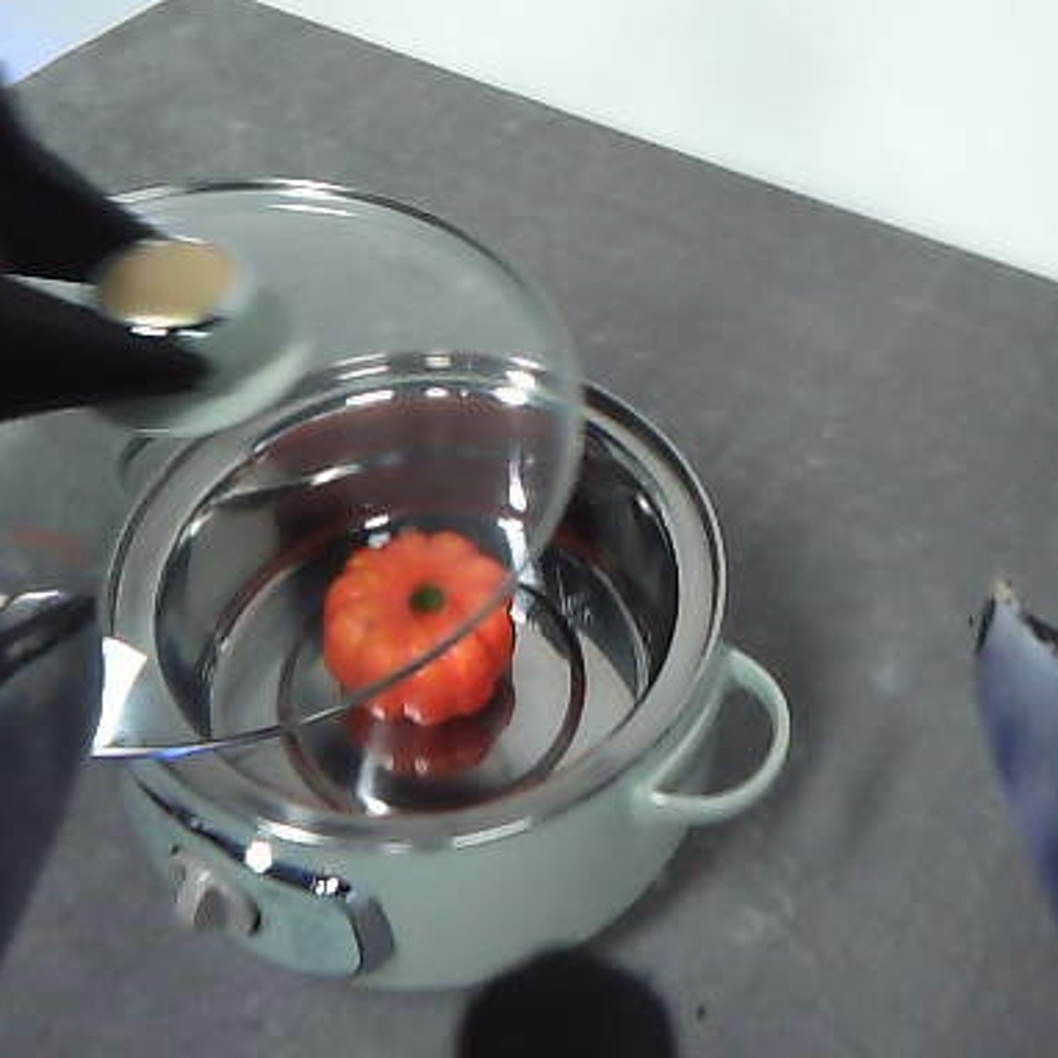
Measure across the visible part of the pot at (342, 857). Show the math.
Real span ≈ 23.4 cm
Edges: (358, 405), (515, 962)
Span in pixels = √((515 - 358)² + (962 - 405)²) = 579 px
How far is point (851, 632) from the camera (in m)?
0.625
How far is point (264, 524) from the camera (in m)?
0.558
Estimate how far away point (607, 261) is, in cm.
83.1
